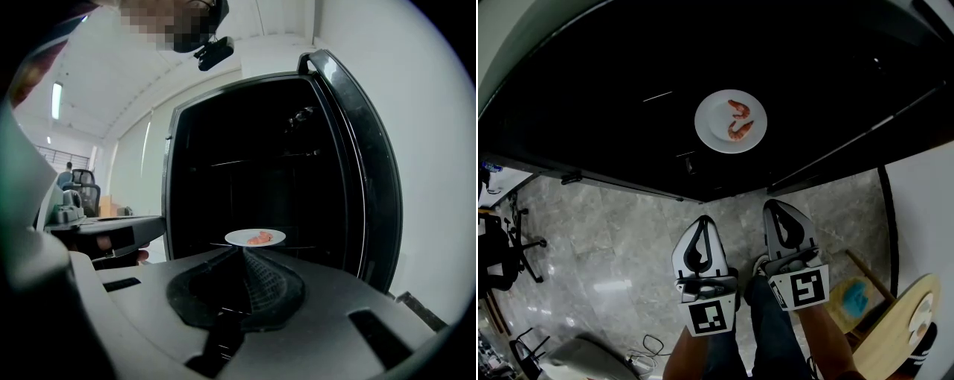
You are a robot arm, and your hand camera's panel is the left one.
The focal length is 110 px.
Depth estimate for the point at 205,88, please. In inches, please.
Around 49.6 inches.
Depth reading at the point at 175,141, in inches?
About 9.6 inches.
I want to know how far the point at 308,108 is from the camera. In inches, please.
Maybe 7.1 inches.
Need the farther of the point at 136,165 and the point at 203,98 from the camera.
I'd go with the point at 136,165.
